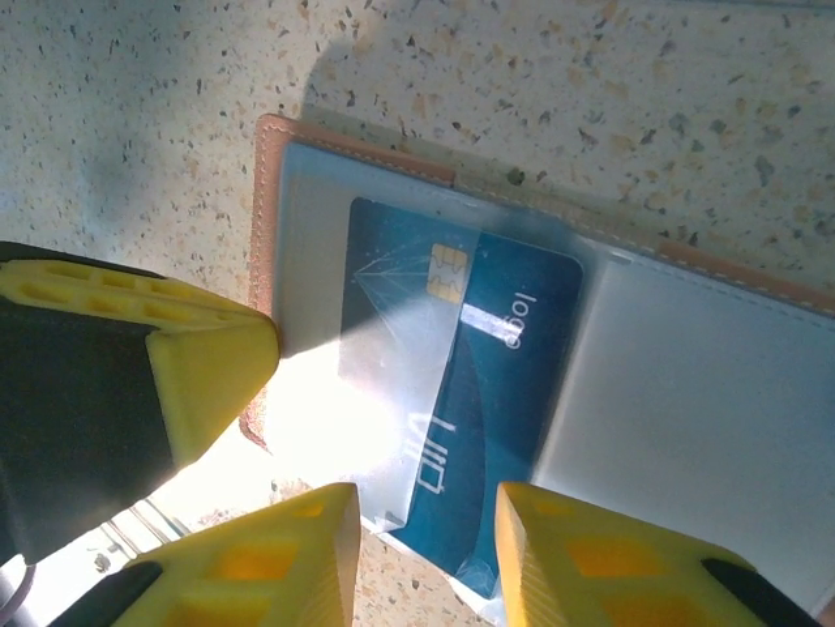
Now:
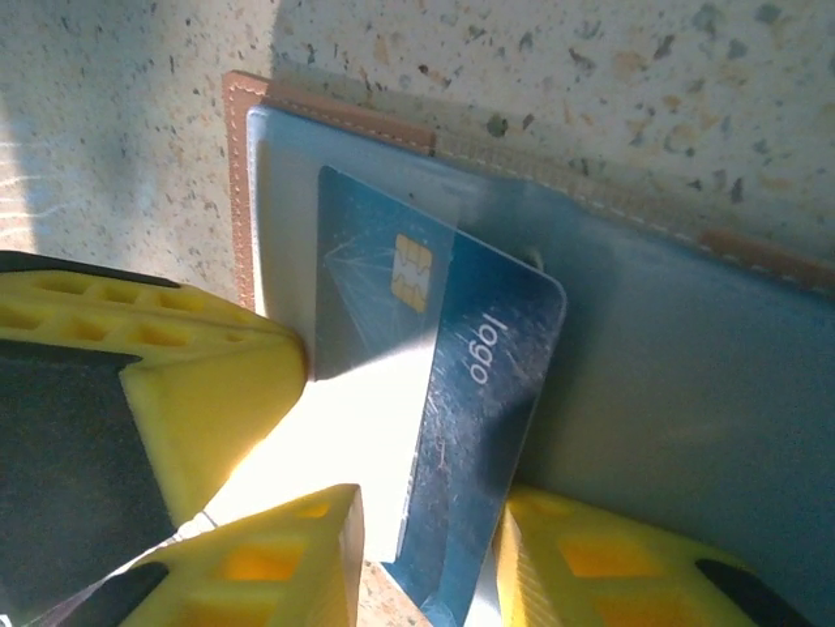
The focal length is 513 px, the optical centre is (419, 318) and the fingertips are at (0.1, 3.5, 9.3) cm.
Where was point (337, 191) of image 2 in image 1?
[371, 216]
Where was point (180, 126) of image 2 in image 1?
[199, 141]
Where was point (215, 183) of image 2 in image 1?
[232, 196]
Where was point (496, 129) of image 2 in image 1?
[514, 179]
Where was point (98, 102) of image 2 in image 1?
[101, 108]
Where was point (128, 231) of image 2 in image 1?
[116, 233]
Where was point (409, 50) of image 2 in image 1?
[445, 109]
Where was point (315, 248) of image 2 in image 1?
[341, 262]
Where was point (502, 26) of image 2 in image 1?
[527, 104]
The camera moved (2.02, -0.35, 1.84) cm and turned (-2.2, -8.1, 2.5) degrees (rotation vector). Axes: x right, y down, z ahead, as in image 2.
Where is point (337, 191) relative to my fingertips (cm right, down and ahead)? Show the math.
Match in image 1: (371, 216)
Lens distortion: small
Without the rotation = (371, 216) rotated by (2.2, 8.1, -2.5) degrees = (439, 196)
Parallax in x = 439 − 337 = 102 px
Pixels from centre = 439 − 419 = 20 px
Depth = (focal length × move right − pixels from centre × move ahead) ÷ parallax = (513 × 2.02 − 20 × 1.84) ÷ 102 = (1036.26 − 36.8) ÷ 102 = 999.46 ÷ 102 = 9.8 cm
Right of the camera = (x − centre x) × depth ÷ focal length = (337 − 419) × 9.8 ÷ 513 = -1.6 cm
Down from the camera = (y − centre y) × depth ÷ focal length = (191 − 318) × 9.8 ÷ 513 = -2.4 cm
From the fingertips = (right, down, depth) − fingertips = (-1.6, -2.4, 9.8) − (0.1, 3.5, 9.3) = (-1.7, -5.9, 0.5) cm
Between the fingers? no
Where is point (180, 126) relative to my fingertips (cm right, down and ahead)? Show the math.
Match in image 1: (199, 141)
Lens distortion: small
Without the rotation = (199, 141) rotated by (2.2, 8.1, -2.5) degrees = (271, 136)
Parallax in x = 271 − 180 = 91 px
Pixels from centre = 271 − 419 = -148 px
Depth = (focal length × move right − pixels from centre × move ahead) ÷ parallax = (513 × 2.02 − (-148) × 1.84) ÷ 91 = (1036.26 − (-272.32)) ÷ 91 = 1308.58 ÷ 91 = 14.4 cm
Right of the camera = (x − centre x) × depth ÷ focal length = (180 − 419) × 14.4 ÷ 513 = -6.7 cm
Down from the camera = (y − centre y) × depth ÷ focal length = (126 − 318) × 14.4 ÷ 513 = -5.4 cm
From the fingertips = (right, down, depth) − fingertips = (-6.7, -5.4, 14.4) − (0.1, 3.5, 9.3) = (-6.8, -8.9, 5.1) cm
Between the fingers? no
